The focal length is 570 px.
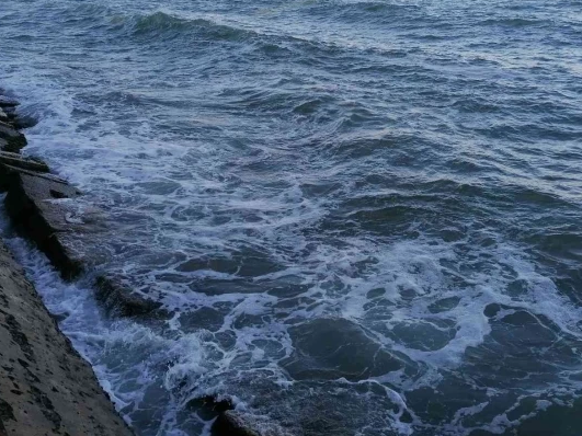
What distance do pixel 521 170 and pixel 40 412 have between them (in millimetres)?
9122

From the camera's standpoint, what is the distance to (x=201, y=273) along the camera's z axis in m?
7.31

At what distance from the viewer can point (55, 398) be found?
13.9 feet

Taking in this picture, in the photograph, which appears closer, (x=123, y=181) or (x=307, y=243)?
(x=307, y=243)

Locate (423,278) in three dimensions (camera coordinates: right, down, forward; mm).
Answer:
(1686, 771, 7207)

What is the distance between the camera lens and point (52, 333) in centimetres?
535

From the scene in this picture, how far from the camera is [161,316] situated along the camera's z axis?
637 cm

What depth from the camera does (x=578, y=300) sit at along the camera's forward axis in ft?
22.4

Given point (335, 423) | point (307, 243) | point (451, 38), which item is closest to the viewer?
point (335, 423)

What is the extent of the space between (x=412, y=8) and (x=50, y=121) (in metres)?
27.5

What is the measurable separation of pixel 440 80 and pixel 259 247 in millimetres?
11329

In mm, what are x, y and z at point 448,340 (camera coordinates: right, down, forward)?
(1719, 1328, 6189)

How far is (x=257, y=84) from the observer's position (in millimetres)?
17000

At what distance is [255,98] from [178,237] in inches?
325

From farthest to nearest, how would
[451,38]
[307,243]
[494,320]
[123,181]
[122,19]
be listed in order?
[122,19]
[451,38]
[123,181]
[307,243]
[494,320]

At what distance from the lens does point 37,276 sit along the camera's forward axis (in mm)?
6836

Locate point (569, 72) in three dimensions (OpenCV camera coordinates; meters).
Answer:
(9.28, -4.84, 18.33)

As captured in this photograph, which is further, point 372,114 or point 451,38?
point 451,38

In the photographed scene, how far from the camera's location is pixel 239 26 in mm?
27295

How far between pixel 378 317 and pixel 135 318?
8.79ft

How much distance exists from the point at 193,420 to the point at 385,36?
75.9ft

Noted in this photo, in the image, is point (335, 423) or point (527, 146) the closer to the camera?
point (335, 423)

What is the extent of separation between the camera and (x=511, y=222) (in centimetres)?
860
